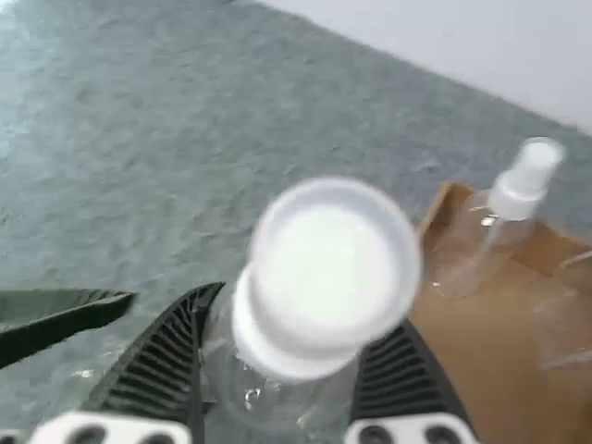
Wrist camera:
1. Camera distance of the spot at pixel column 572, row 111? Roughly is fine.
around 51 centimetres
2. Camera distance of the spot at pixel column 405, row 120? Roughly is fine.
around 49 centimetres
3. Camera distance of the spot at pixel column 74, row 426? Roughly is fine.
around 7 centimetres
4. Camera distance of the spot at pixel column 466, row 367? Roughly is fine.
around 35 centimetres
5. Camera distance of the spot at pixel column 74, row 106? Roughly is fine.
around 48 centimetres
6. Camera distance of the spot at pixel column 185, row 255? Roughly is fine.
around 39 centimetres
